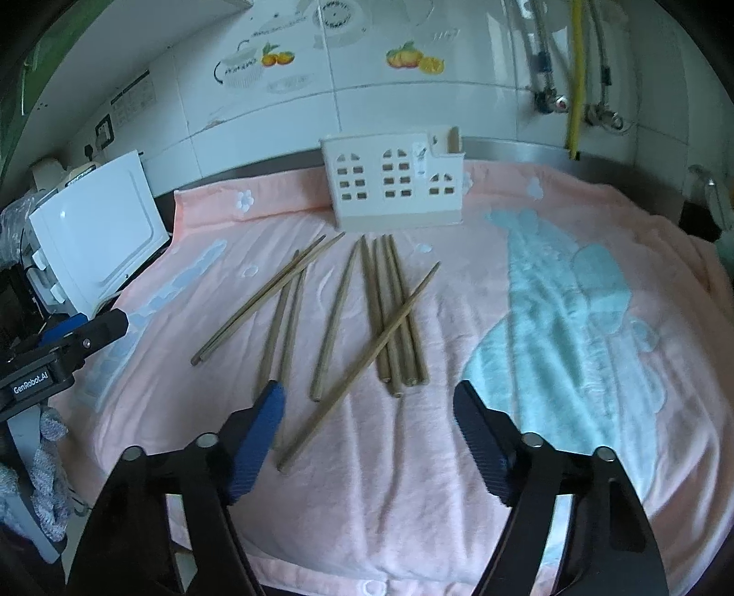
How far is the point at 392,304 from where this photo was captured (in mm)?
266

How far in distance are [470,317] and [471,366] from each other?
0.06m

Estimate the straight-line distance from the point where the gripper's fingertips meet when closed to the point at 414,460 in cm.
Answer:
6.6

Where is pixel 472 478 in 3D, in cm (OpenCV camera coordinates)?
(6.3, 9.9, 13.8)

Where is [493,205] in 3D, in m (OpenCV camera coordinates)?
(0.225, -0.187, 0.436)

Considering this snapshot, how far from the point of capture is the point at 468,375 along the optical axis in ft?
0.64

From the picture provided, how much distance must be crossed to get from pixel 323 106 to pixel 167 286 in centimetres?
41.2

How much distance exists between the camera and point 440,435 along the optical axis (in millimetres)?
164

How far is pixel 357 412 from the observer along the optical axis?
18.6 cm

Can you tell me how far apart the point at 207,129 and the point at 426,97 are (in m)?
0.44

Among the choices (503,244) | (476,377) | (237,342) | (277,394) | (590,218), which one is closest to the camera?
(277,394)

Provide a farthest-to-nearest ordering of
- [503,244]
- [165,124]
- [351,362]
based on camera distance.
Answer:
[165,124], [503,244], [351,362]

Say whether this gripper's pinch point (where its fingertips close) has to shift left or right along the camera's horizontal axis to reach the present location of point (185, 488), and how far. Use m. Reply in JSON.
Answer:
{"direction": "left", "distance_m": 0.047}

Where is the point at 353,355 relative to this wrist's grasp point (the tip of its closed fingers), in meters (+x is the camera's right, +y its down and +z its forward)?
(-0.011, -0.001, 0.097)

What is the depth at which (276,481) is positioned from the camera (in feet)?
0.50

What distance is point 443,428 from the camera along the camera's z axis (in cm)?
16.7

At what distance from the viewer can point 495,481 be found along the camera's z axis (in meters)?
0.07

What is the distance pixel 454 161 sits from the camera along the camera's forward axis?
0.33 m

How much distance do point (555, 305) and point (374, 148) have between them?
0.930 ft

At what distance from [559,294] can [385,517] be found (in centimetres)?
25.9

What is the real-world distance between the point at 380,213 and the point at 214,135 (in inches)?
16.22

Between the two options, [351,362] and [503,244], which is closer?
[351,362]

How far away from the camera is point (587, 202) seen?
0.38 metres

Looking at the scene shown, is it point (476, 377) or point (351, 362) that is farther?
point (351, 362)

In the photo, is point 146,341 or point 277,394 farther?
point 146,341

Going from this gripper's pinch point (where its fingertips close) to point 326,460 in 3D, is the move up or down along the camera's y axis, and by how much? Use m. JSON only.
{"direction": "down", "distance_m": 0.057}

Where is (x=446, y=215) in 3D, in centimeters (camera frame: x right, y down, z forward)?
(11.6, -14.0, 38.1)
